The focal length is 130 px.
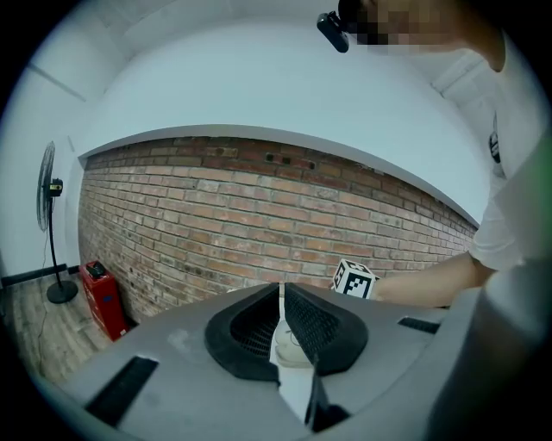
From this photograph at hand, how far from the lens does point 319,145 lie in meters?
0.464

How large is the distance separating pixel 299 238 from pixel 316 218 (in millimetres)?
114

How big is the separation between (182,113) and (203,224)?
522 millimetres

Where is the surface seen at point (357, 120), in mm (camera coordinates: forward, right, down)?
(410, 333, -417)

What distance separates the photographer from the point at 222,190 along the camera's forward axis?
54.7 centimetres

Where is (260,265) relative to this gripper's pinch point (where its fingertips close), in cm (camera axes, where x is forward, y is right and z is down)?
(44.1, -8.0, 14.6)

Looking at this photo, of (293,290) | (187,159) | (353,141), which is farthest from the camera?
(187,159)

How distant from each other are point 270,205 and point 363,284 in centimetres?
43.3

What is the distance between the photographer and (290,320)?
0.097 meters

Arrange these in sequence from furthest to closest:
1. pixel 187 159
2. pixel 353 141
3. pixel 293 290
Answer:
1. pixel 187 159
2. pixel 353 141
3. pixel 293 290

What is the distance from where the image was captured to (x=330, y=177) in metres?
0.551

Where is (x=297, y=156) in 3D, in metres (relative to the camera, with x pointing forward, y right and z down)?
(0.548, 0.089, -0.289)

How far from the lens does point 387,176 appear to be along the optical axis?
55.2cm

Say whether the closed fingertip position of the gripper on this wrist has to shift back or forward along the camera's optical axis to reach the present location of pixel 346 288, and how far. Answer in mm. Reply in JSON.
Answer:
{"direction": "forward", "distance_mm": 114}

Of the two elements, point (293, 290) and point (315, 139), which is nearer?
point (293, 290)

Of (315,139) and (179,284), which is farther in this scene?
(179,284)

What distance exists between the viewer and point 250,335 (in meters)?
0.065

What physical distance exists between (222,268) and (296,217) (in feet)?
1.334

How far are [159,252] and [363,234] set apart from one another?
1043 millimetres

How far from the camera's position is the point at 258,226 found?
1.804 feet

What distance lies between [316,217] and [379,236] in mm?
359

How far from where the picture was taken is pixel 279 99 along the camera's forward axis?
405 millimetres

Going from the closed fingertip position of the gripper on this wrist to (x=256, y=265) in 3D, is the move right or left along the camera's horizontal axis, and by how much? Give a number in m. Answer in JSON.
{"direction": "left", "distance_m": 0.099}

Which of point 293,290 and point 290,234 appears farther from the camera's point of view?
point 290,234

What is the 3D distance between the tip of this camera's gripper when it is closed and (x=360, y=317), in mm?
69

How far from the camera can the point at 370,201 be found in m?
0.553

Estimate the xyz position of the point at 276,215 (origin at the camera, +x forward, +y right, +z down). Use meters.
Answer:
(0.550, -0.003, -0.020)
